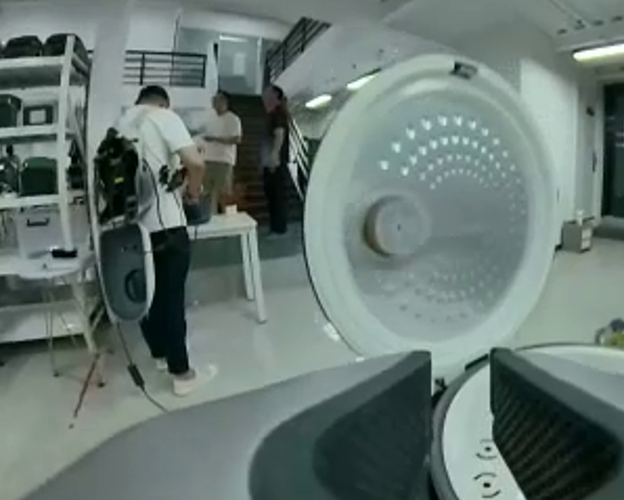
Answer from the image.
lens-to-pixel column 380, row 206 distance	0.215 meters
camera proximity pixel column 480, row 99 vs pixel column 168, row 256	pixel column 480, row 99
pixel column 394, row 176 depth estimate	0.218 meters
